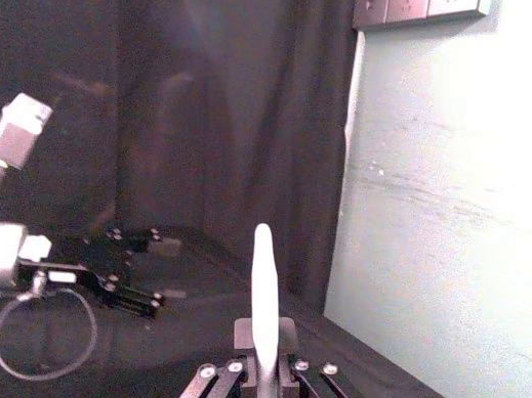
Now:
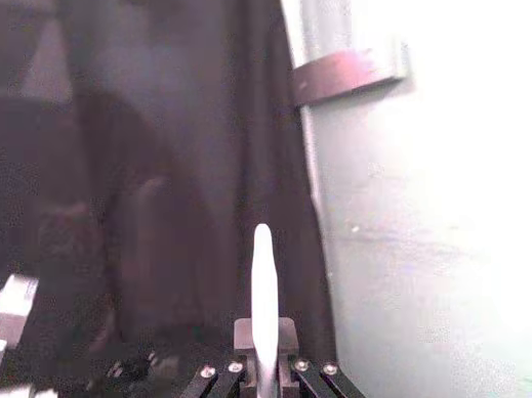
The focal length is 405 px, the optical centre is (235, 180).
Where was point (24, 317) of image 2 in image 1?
[31, 136]
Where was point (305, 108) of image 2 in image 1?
[363, 32]
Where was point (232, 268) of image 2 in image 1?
[244, 184]
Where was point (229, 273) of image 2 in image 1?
[239, 189]
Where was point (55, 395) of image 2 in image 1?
[49, 242]
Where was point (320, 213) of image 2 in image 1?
[347, 149]
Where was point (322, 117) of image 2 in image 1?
[379, 45]
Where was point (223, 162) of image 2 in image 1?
[261, 72]
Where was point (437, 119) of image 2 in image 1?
[510, 67]
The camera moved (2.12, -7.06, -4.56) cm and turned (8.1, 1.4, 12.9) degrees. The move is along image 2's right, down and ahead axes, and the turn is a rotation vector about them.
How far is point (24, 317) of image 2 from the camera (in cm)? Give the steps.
Same point in image 1: (31, 136)
Lens distortion: small
Without the rotation = (31, 136) rotated by (-8.1, -1.4, -12.9) degrees = (20, 241)
Disparity in y = 241 - 317 = -76 px
Pixels from centre = 241 - 180 = 61 px
Depth = (focal length * move down - pixels from centre * move ahead) / disparity = (405 * (-7.06) - 61 * (-4.56)) / (-76) = (-2859.3 - (-278.16)) / (-76) = -2581.14 / (-76) = 34.0 cm
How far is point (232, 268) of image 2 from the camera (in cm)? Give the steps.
Same point in image 1: (244, 184)
Lens distortion: small
Without the rotation = (244, 184) rotated by (-8.1, -1.4, -12.9) degrees = (241, 240)
Disparity in y = 240 - 268 = -28 px
Pixels from centre = 240 - 180 = 60 px
Depth = (focal length * move down - pixels from centre * move ahead) / disparity = (405 * (-7.06) - 60 * (-4.56)) / (-28) = (-2859.3 - (-273.6)) / (-28) = -2585.7 / (-28) = 92.3 cm
